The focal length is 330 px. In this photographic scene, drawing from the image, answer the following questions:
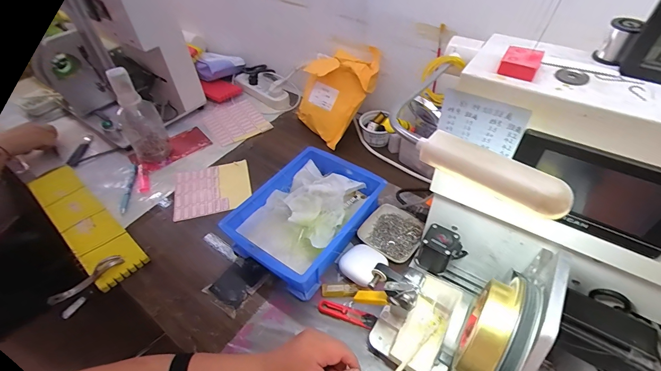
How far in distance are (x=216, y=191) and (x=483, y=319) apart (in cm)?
55.9

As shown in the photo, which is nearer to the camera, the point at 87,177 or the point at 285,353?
the point at 285,353

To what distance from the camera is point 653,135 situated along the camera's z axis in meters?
0.238

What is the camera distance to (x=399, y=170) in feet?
2.538

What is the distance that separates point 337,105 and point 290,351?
1.784ft

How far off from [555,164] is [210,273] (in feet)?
1.742

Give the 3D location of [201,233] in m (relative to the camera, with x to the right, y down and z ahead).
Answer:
(-0.246, 0.093, 0.629)

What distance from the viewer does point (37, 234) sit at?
0.781 m

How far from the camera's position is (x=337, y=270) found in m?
0.554

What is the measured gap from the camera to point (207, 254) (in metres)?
0.593

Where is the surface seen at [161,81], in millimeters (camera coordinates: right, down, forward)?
(-457, -282, 893)

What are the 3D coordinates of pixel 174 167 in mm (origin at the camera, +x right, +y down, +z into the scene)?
(-364, -43, 768)

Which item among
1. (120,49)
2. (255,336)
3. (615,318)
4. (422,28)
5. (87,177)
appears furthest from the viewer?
(120,49)

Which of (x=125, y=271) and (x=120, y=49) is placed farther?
(x=120, y=49)

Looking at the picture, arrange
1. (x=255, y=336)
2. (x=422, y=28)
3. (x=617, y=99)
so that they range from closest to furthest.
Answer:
1. (x=617, y=99)
2. (x=255, y=336)
3. (x=422, y=28)

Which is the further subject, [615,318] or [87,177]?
[87,177]

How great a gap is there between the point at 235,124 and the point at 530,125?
746mm

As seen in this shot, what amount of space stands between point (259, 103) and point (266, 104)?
27mm

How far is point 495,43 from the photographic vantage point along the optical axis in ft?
1.085

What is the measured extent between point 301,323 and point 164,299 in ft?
0.744

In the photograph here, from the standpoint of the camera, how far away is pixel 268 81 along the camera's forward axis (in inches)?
38.36

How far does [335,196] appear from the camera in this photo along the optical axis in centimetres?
58.7

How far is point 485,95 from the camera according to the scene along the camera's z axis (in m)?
0.293
